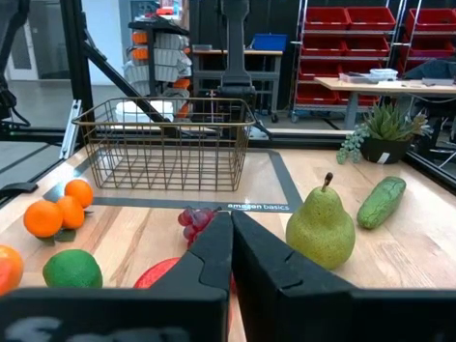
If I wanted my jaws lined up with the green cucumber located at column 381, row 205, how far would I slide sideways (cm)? 24.0 cm to the right.
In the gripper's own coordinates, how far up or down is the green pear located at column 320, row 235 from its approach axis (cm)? 12.0 cm down.
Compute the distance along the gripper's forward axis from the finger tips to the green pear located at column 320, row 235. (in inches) 7.1 in.
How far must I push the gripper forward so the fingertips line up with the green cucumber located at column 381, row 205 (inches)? 11.3 in.
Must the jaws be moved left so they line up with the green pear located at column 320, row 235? Nope.
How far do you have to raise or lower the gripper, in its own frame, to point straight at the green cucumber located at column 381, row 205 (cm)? 14.0 cm down.
